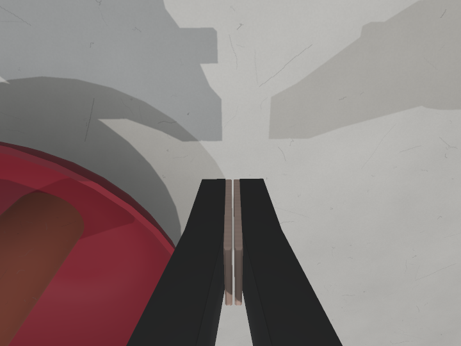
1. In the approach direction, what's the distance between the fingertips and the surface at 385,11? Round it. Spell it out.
Five centimetres
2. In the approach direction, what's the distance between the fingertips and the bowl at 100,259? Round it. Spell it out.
Five centimetres
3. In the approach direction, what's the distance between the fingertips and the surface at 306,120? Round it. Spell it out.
Five centimetres
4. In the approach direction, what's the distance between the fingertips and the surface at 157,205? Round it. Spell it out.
Five centimetres
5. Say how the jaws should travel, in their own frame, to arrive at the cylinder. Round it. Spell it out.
Nine centimetres left, four centimetres down and one centimetre forward
